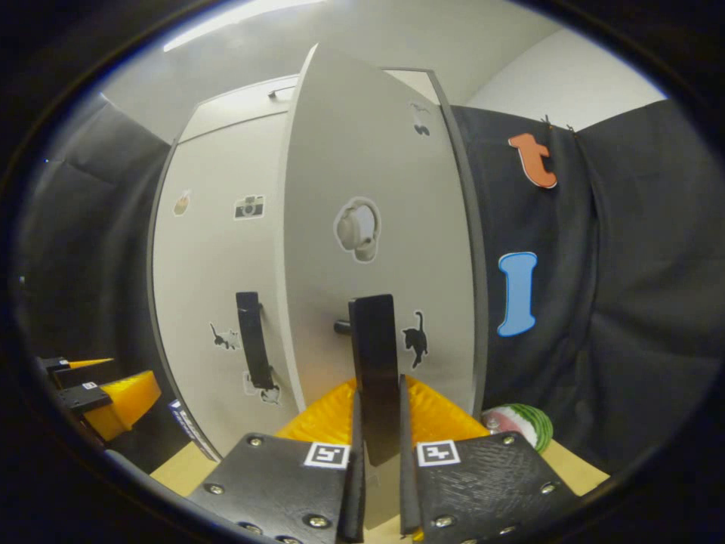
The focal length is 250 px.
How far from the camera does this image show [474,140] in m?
0.566

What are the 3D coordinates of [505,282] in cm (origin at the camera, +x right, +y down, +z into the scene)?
(38.8, 3.2, 56.9)

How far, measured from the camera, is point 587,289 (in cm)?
52.5

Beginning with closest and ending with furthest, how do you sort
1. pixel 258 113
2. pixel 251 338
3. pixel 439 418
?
pixel 439 418 < pixel 251 338 < pixel 258 113

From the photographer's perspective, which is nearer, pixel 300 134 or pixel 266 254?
pixel 300 134

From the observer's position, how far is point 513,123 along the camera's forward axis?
549mm

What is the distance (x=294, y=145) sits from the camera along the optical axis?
128 mm

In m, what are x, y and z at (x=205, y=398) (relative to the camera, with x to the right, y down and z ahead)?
(-0.220, 0.190, 0.229)

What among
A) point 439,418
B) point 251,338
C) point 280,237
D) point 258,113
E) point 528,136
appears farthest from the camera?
point 528,136

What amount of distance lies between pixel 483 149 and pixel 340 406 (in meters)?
0.771

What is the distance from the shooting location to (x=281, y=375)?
25.1 cm

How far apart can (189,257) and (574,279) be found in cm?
91.5

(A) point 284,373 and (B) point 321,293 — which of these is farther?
(A) point 284,373

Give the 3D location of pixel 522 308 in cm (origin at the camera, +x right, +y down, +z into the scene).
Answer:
(45.5, 11.7, 56.6)

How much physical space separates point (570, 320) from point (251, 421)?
0.876 meters

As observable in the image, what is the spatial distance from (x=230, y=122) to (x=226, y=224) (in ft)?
0.670

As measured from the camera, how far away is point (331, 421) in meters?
0.086

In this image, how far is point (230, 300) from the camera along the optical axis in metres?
0.240

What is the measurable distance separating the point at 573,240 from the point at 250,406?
91.1cm

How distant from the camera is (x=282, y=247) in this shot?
0.124 m

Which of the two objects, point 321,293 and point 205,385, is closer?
point 321,293

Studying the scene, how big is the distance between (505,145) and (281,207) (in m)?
0.769

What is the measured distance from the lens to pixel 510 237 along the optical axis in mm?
563
